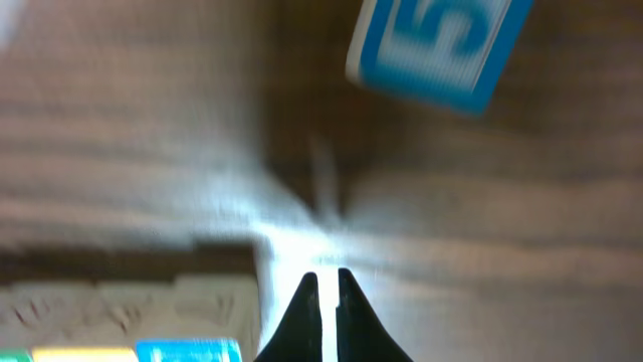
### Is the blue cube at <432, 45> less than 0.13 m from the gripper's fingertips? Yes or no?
yes

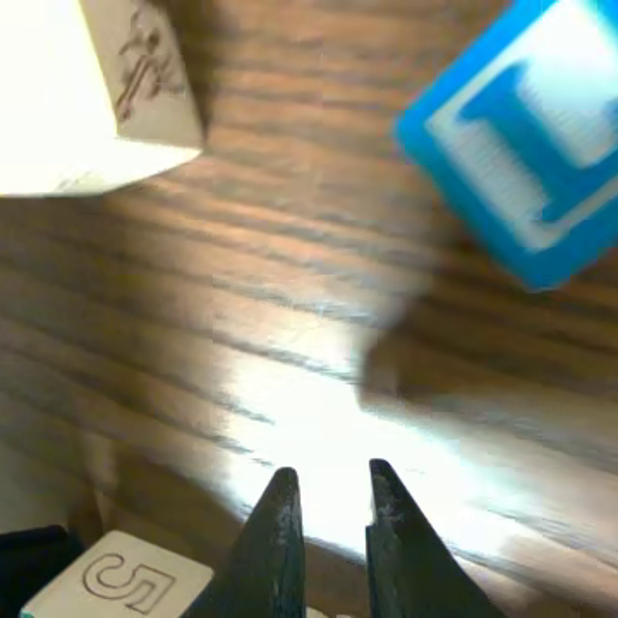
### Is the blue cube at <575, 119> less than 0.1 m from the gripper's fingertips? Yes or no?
yes

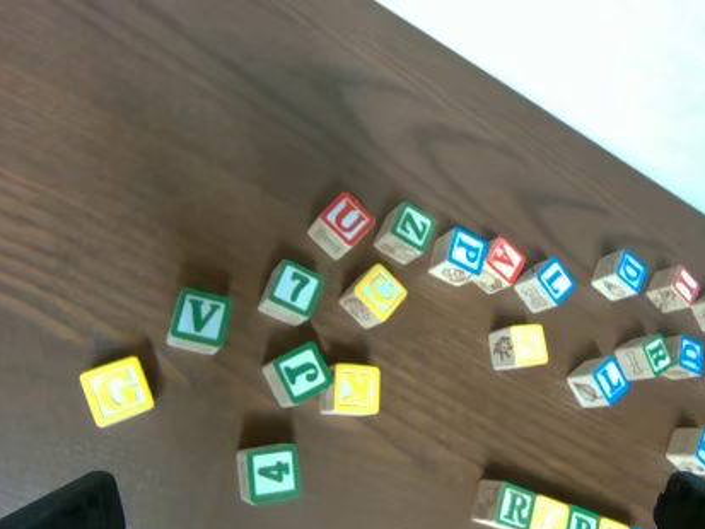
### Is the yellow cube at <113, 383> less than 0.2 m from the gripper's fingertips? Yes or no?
no

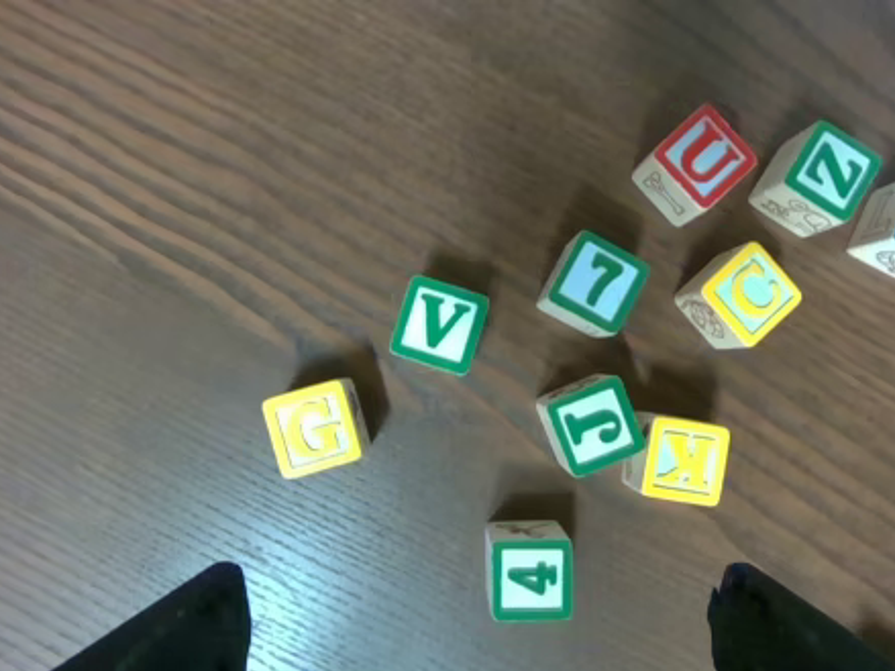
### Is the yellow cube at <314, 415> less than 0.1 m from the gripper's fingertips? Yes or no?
no

